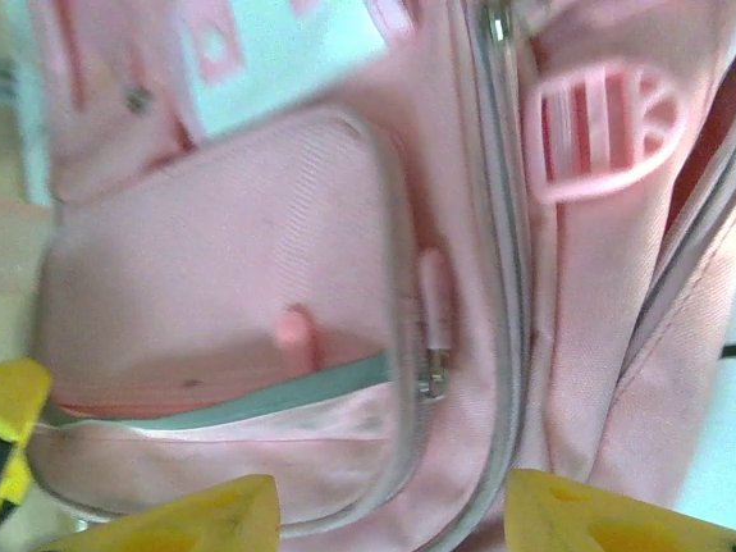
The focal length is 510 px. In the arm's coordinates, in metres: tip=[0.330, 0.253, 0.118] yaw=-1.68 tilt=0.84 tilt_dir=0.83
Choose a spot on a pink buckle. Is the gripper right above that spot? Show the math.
Pink buckle: pixel (602, 128)
Spot straight below the gripper: (553, 427)
Error right in the picture ~ 0.017 m
Error up in the picture ~ 0.080 m
Picture right, in the arm's axes = (cos(yaw), sin(yaw)) = (cos(-1.68), sin(-1.68)) = (-0.109, -0.994)
Picture up, in the arm's axes = (-sin(yaw), cos(yaw)) = (0.994, -0.109)
Move = error right * picture right + error up * picture up = 0.017 * (-0.109, -0.994) + 0.080 * (0.994, -0.109) = (0.078, -0.026) m
Target = tip + move = (0.330, 0.253) + (0.078, -0.026) = (0.408, 0.227) m
Distance to move = sqrt(0.078**2 + (-0.026)**2) = 0.082 m
Lined up (within 0.02 m)? 0.082 >= 0.02, so no
